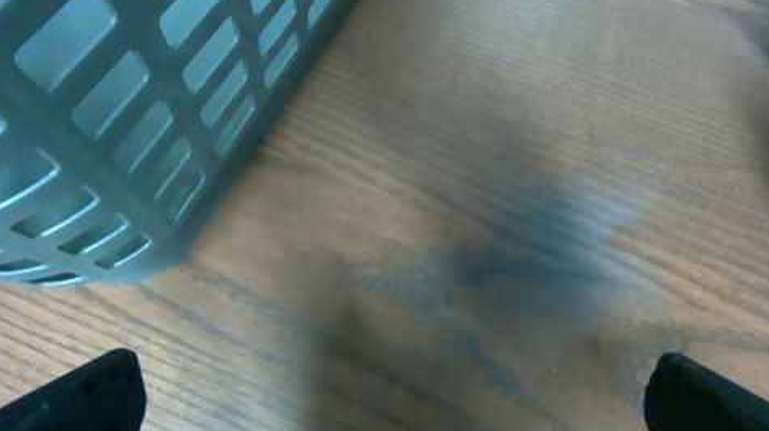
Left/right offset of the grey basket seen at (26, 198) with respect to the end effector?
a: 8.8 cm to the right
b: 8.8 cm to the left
b
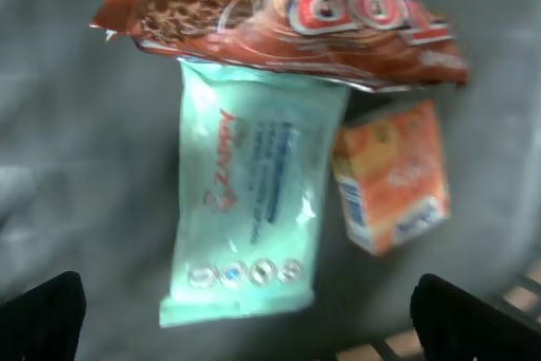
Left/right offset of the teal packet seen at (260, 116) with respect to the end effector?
0.8 cm to the right
